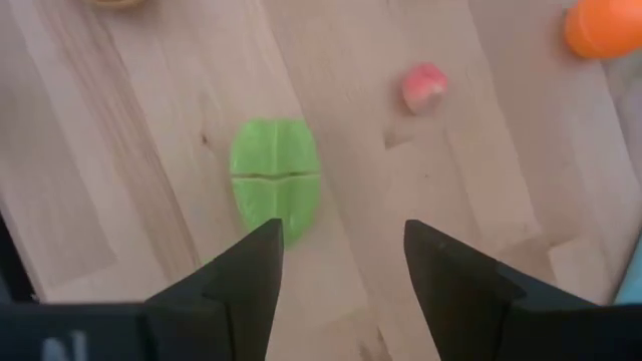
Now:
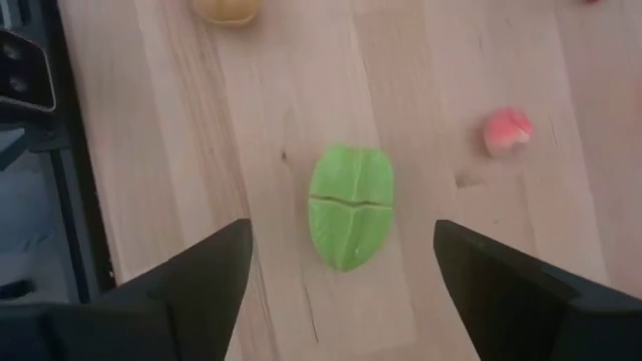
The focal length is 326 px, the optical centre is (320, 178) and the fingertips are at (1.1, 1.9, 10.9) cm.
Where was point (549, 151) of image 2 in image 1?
[466, 102]
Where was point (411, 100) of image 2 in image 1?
[328, 67]
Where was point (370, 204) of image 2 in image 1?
[296, 175]
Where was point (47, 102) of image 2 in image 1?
out of view
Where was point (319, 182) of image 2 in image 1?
[239, 160]
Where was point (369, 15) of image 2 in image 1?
out of view
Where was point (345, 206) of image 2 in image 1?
[266, 180]
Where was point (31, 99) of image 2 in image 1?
out of view
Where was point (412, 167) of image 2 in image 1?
[339, 134]
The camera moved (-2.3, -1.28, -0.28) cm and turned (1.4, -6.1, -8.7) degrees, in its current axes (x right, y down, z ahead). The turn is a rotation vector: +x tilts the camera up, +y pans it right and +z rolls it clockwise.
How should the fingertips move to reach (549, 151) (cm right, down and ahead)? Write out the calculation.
In image 1: (466, 102)
Lens distortion: small
With the camera's turn undone = (466, 102) rotated by (-1.4, 6.1, 8.7) degrees = (519, 133)
Shift in x = 519 - 549 = -30 px
Pixels from centre = 519 - 320 = 199 px
Depth = (focal length * move right - pixels from centre * move ahead) / shift = (326 * (-2.3) - 199 * (-0.28)) / (-30) = (-749.8 - (-55.72)) / (-30) = -694.08 / (-30) = 23.1 cm
Right of the camera ≈ 16.4 cm
Down from the camera ≈ -1.9 cm
From the fingertips = (right, down, depth) - fingertips = (16.4, -1.9, 23.1) - (1.1, 1.9, 10.9) = (15.3, -3.8, 12.2) cm
Would closing now pinch that exact spot? no
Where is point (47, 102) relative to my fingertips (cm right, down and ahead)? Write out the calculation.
In image 1: out of view, so can't triangulate
Estimated depth ≈ 19.2 cm
Right of the camera ≈ -16.3 cm
Down from the camera ≈ -4.5 cm
From the fingertips = (right, down, depth) - fingertips = (-16.3, -4.5, 19.2) - (1.1, 1.9, 10.9) = (-17.4, -6.4, 8.3) cm
Would closing now pinch that exact spot? no
